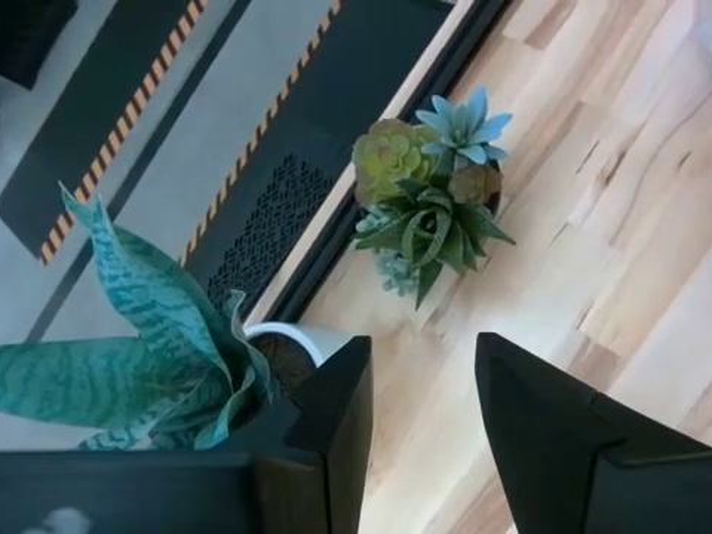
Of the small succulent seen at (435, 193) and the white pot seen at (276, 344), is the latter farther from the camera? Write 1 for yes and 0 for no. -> 1
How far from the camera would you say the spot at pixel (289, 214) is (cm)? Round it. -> 79
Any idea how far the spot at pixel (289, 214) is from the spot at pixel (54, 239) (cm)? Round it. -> 156
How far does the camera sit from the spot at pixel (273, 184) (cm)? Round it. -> 83
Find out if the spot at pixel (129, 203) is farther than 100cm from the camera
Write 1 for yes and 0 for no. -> 1
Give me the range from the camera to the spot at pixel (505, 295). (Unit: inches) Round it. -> 14
